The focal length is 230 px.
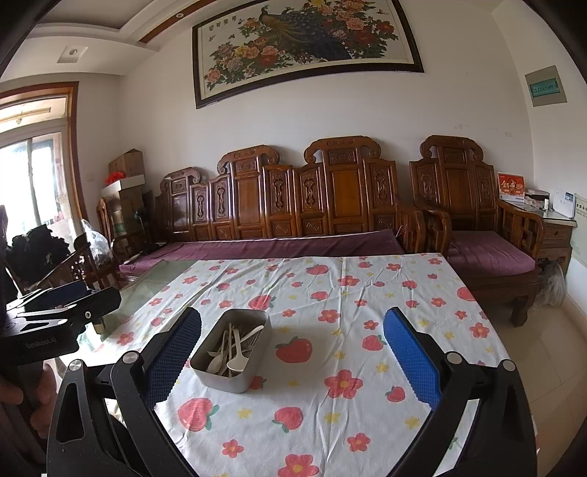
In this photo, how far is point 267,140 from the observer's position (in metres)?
1.52

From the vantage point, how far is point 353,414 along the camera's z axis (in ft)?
0.94

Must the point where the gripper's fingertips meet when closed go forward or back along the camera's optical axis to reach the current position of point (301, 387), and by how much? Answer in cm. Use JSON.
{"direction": "forward", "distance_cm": 23.1}

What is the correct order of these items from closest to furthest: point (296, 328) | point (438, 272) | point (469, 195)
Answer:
1. point (296, 328)
2. point (438, 272)
3. point (469, 195)

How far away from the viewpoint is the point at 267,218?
62.88 inches

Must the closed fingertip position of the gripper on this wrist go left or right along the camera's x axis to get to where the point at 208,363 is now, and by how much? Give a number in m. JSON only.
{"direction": "left", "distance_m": 0.185}

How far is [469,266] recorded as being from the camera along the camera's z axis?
0.77 meters

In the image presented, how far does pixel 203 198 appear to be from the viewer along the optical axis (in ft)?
5.71

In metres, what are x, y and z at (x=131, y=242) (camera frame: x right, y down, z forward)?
(-1.411, -0.043, 1.628)

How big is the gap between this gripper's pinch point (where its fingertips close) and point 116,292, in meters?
0.14

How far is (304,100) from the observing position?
53.34 inches

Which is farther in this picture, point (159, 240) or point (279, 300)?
point (159, 240)

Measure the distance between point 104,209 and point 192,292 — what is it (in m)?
1.64

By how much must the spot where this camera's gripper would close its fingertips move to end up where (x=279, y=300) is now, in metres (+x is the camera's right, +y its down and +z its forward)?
(-0.037, 0.118, 0.517)

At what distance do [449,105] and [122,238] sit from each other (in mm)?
2753

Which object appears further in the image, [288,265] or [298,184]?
[298,184]

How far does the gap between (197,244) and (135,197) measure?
2.869 feet

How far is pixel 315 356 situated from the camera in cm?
42.9

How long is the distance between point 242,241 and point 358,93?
133.9cm

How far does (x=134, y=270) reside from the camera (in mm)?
1373

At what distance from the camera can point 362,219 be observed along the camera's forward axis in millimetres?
1412

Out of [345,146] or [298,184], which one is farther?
[298,184]

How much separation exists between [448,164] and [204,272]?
1.58 m

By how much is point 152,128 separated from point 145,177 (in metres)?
0.52

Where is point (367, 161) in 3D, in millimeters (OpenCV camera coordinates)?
(489, -559, 1341)

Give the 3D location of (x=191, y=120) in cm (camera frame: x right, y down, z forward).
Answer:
(-87.8, -110.5, 160.0)

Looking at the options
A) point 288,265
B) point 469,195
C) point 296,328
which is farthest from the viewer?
point 469,195
